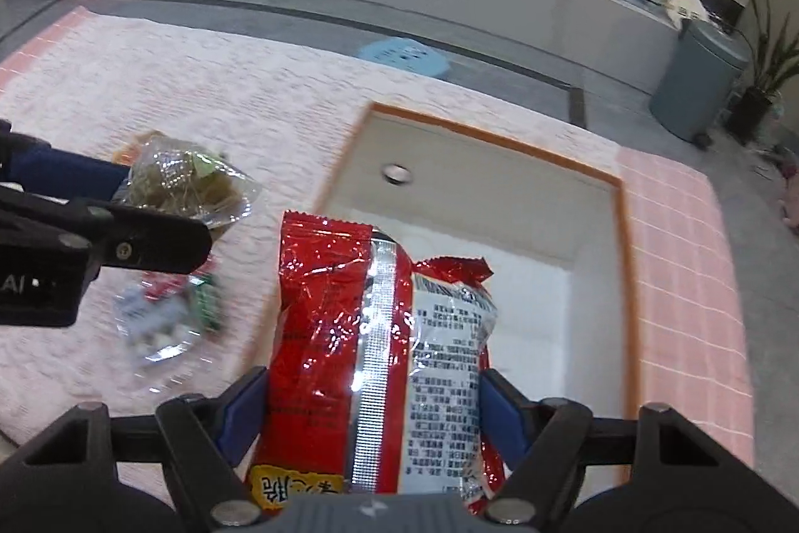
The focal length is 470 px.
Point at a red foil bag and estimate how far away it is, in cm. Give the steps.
Location: (380, 356)
Opposite edges: (272, 360), (477, 388)
Span in pixels = sqrt((477 - 272)**2 + (388 - 360)**2) = 207 px
Physical span ~ 5.9 cm
Depth = focal length * physical span / span in pixels = 470 * 5.9 / 207 = 13.4 cm
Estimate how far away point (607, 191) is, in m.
0.349
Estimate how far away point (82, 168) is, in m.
0.151
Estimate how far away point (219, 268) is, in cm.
38.8
